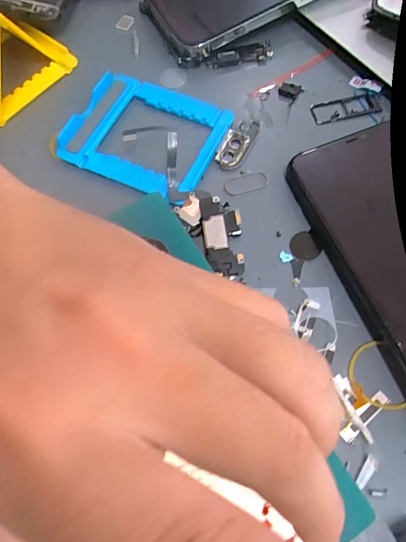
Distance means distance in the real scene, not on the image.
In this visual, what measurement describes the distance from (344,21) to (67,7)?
0.180 metres

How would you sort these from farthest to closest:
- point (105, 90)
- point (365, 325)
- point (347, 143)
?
1. point (105, 90)
2. point (347, 143)
3. point (365, 325)

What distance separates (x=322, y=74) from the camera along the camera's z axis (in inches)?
9.52

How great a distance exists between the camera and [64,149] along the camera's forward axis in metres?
0.221

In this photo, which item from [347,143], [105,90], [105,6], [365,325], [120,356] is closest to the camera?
[120,356]

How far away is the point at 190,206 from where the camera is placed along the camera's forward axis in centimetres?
20.6

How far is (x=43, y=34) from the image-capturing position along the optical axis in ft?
0.829

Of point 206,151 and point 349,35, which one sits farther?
point 349,35

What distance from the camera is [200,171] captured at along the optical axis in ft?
0.702

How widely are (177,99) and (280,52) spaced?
0.253 feet

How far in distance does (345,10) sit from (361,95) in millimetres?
63

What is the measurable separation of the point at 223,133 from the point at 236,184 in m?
0.033

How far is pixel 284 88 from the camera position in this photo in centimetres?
23.7

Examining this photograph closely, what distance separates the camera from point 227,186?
0.214 meters

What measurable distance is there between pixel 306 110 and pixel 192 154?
0.075m

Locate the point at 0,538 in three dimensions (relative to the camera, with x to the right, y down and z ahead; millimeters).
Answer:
(-56, 73, 107)

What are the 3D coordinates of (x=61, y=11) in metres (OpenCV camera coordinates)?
(-0.091, -0.166, 0.250)

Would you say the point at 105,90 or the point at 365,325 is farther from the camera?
the point at 105,90

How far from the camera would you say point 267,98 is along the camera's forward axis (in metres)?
0.236

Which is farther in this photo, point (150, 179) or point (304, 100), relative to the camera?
point (304, 100)

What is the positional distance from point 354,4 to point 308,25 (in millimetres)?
33

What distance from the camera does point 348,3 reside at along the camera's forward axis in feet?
0.824

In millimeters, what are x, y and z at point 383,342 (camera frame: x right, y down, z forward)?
(83, 33, 179)
